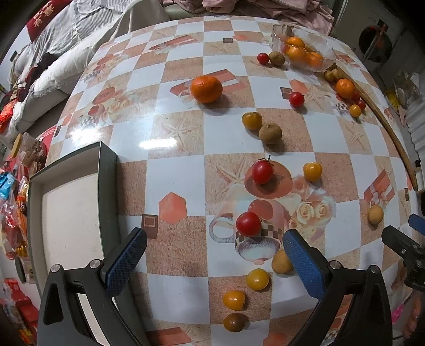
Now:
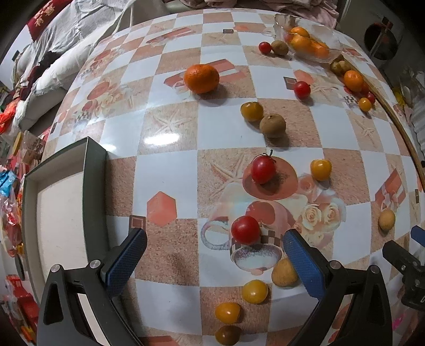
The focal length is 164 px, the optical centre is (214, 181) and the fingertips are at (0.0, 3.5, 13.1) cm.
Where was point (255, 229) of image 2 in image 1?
[256, 224]
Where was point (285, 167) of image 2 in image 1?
[281, 169]
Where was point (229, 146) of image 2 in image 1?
[232, 151]
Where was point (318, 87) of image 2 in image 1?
[312, 96]
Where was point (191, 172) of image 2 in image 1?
[199, 174]
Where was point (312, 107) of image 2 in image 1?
[305, 115]
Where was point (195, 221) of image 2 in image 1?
[204, 218]
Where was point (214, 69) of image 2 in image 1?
[218, 81]
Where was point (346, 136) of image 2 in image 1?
[336, 141]
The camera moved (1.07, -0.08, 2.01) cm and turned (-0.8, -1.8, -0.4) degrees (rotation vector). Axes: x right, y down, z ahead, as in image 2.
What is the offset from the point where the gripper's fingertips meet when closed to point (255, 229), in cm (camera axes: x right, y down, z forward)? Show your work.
Same point in image 1: (256, 224)
Lens distortion: small
With the camera's turn undone = (256, 224) rotated by (0.8, 1.8, 0.4) degrees = (261, 222)
Shift in y = 222 - 229 = -7 px, too small to triangulate
Depth by eye ~ 11.7 cm
Right of the camera ~ 3.1 cm
Down from the camera ~ 3.6 cm
From the fingertips = (right, down, depth) - fingertips = (3.1, 3.6, 11.7) - (0.0, 3.5, 13.1) = (3.1, 0.1, -1.4) cm
If I closed now, would that point be between the fingertips? maybe
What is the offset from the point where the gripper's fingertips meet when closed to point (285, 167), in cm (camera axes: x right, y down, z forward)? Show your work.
Same point in image 1: (281, 169)
Lens distortion: small
With the camera's turn undone = (281, 169) rotated by (0.8, 1.8, 0.4) degrees = (287, 167)
Shift in x = 287 - 285 = 2 px, too small to triangulate
Depth by eye ~ 14.3 cm
Right of the camera ~ 6.6 cm
Down from the camera ~ -1.4 cm
From the fingertips = (right, down, depth) - fingertips = (6.6, -1.4, 14.3) - (0.0, 3.5, 13.1) = (6.6, -4.9, 1.2) cm
If I closed now, would that point be between the fingertips? no
